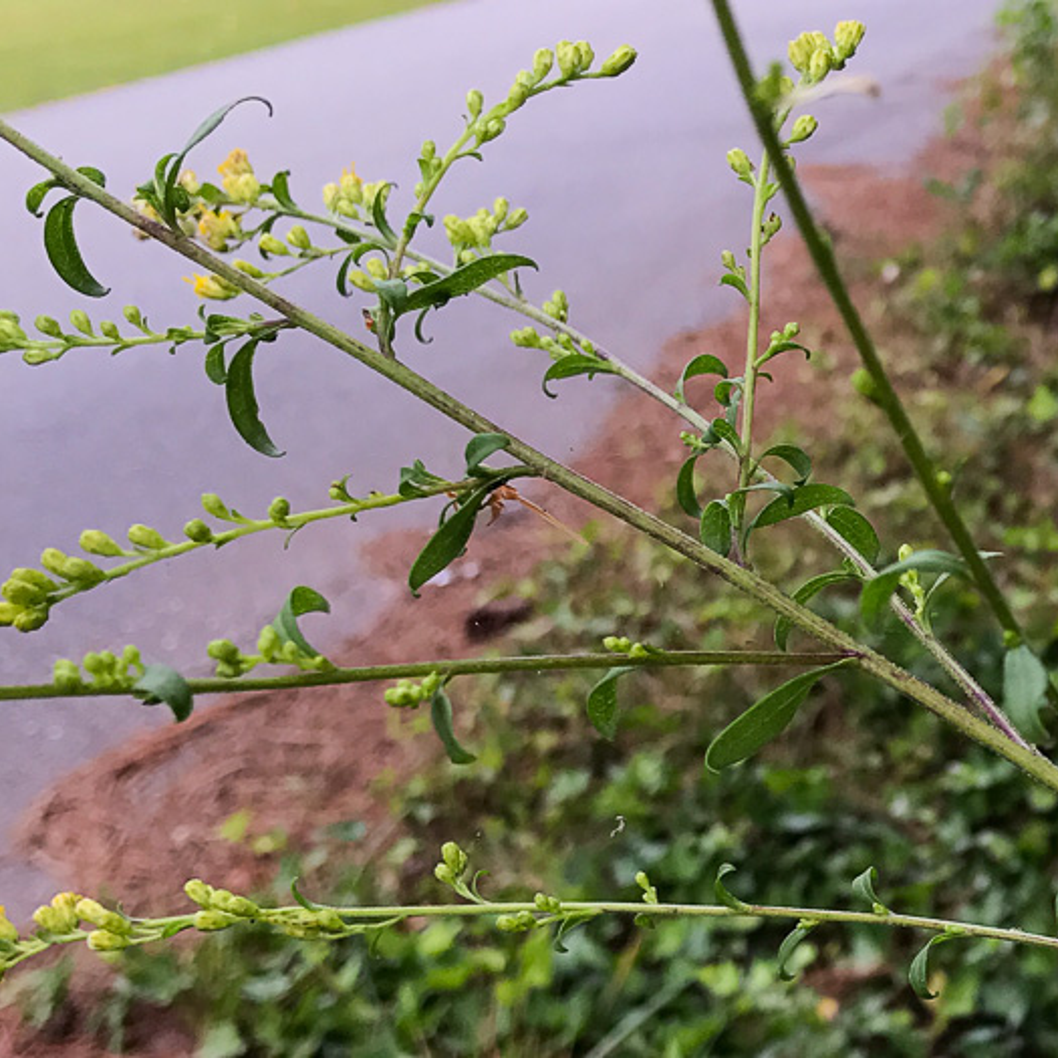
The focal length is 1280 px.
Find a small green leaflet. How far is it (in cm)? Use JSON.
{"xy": [762, 720], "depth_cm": 12.6}
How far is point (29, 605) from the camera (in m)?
0.116
